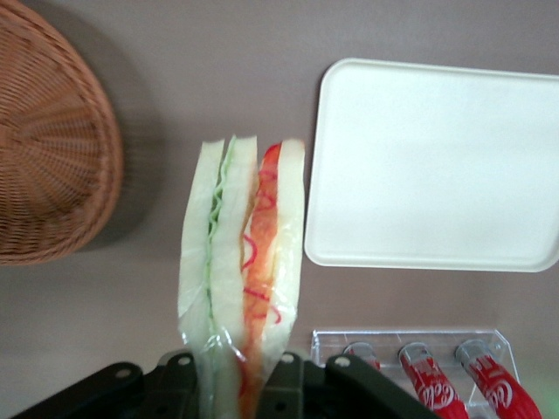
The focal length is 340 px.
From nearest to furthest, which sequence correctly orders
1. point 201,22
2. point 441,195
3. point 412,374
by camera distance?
point 201,22 → point 441,195 → point 412,374

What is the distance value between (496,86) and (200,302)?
44.4 cm

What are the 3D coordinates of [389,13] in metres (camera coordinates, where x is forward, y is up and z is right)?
(0.371, 0.221, 0.118)

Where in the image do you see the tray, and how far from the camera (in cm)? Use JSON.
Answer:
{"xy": [437, 166], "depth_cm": 43.6}

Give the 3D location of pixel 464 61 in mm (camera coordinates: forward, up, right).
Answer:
(393, 178, 213)

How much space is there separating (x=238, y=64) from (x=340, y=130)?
14.2cm

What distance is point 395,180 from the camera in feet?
1.44

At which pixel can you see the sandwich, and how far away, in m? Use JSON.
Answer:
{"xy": [239, 252], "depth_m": 0.123}

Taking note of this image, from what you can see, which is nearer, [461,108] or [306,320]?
[461,108]

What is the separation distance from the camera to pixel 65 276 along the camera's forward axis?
0.47 m

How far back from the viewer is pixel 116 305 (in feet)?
1.61

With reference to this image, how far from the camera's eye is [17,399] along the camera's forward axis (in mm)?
545

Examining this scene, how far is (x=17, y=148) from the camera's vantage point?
389mm

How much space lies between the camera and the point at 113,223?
17.45 inches

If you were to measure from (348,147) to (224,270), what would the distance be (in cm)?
33.4

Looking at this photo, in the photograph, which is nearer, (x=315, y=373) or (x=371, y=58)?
(x=315, y=373)

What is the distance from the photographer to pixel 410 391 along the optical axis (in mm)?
559

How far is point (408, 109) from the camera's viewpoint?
16.08 inches

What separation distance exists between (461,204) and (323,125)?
0.22 meters
